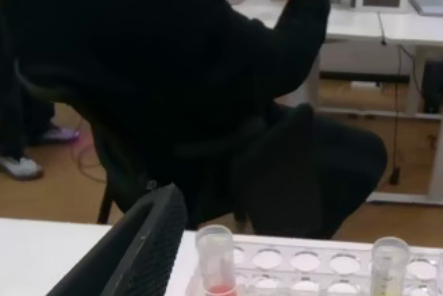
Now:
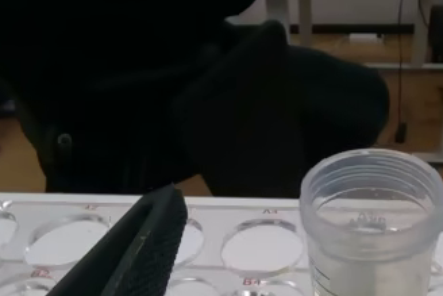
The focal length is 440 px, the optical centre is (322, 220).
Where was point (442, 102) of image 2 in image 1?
[431, 149]
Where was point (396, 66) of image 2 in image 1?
[392, 115]
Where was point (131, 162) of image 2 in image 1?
[195, 202]
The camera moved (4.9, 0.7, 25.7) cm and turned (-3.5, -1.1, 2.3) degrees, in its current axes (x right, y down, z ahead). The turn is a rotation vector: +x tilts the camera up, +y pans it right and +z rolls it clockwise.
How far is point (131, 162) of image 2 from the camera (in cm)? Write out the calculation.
Match in image 1: (195, 202)
Lens distortion: small
Corrected for the turn = (195, 202) rotated by (3.5, 1.1, -2.3) degrees = (202, 180)
Shift in x = 202 - 131 = 71 px
Pixels from centre = 202 - 322 = -120 px
Depth = (focal length × move right - pixels from centre × move ahead) / shift = (440 × 4.9 - (-120) × 25.7) / 71 = (2156 - (-3084)) / 71 = 5240 / 71 = 73.8 cm
